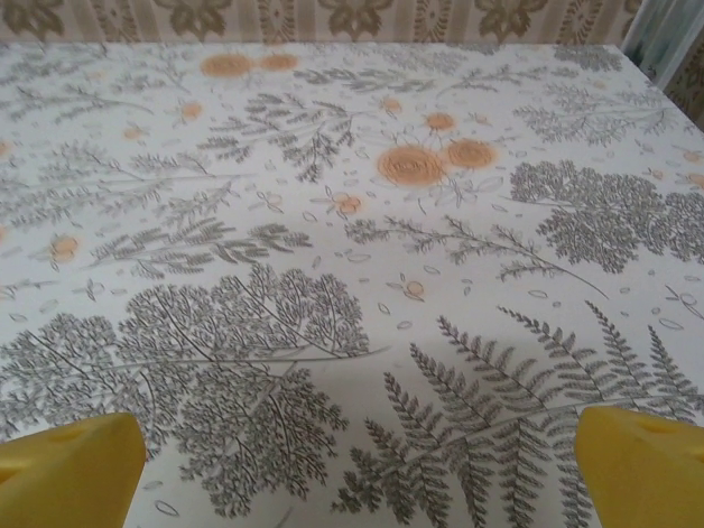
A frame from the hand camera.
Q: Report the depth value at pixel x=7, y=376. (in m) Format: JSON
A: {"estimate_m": 0.174}
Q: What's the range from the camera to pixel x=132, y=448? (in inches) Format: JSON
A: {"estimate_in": 3.6}
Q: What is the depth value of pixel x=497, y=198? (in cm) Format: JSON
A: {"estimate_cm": 24.9}
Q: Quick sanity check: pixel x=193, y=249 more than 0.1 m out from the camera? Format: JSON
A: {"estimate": true}
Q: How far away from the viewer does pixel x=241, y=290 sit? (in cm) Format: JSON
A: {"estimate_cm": 20.4}
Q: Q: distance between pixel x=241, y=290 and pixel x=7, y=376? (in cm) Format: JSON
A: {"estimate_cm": 9.7}
